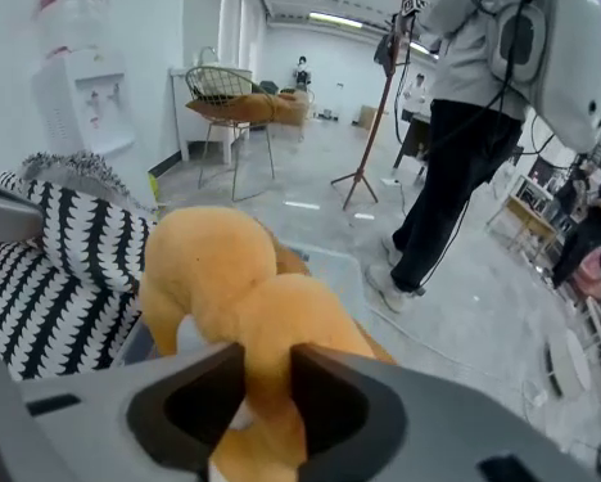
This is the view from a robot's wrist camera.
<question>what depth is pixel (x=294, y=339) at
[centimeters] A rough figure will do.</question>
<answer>10 cm</answer>
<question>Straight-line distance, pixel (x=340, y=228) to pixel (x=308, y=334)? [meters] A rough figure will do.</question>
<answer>1.09 m</answer>
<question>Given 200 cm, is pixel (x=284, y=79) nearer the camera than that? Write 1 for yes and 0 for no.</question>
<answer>0</answer>
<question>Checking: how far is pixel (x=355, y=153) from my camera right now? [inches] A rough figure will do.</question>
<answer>102 in</answer>
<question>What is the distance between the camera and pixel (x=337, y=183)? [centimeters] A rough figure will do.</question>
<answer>166 cm</answer>
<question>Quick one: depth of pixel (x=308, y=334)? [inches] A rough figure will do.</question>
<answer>4 in</answer>
